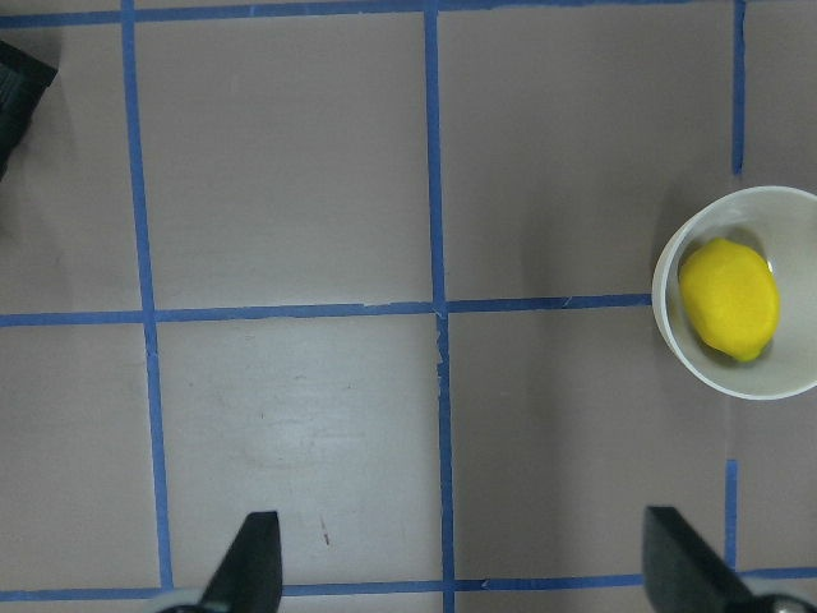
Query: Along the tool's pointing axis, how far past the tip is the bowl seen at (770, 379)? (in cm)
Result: approximately 27.9 cm
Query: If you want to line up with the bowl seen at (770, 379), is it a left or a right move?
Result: right
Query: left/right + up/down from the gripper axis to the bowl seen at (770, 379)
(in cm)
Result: 25.1 cm right / 2.7 cm down
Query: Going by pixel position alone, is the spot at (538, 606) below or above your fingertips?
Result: below
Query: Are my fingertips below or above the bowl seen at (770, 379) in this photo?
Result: below
